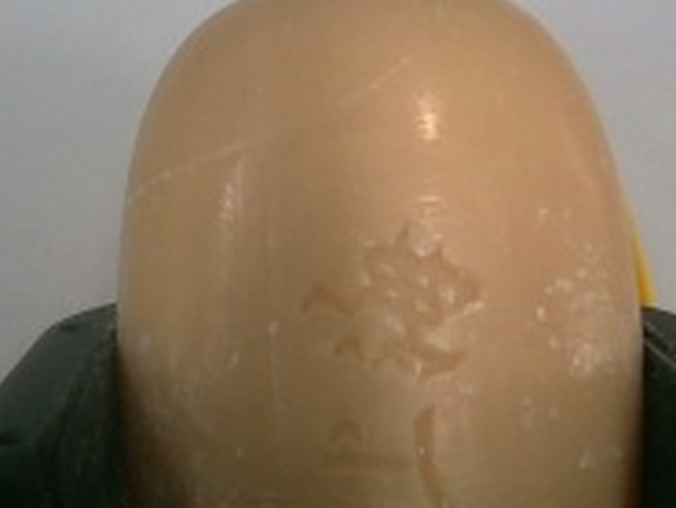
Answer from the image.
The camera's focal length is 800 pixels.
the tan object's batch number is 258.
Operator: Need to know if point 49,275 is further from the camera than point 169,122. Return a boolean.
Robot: True
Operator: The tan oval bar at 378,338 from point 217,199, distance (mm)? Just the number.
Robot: 20
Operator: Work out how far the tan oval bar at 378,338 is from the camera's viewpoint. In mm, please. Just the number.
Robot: 73
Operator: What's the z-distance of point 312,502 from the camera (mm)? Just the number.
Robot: 73
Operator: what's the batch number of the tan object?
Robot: 258
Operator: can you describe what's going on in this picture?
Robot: a smooth tan object with a rounded end fills most of the view, with a worn, embossed-looking design on its surface and some pale specks and scratches. dark gripper-like parts sit on either side of it, and a bit of yellow peeks out at the right. the background is plain light grey.
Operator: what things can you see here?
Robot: a tan rounded bar, dark gripper parts, a bit of something yellow
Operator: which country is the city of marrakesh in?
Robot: morocco
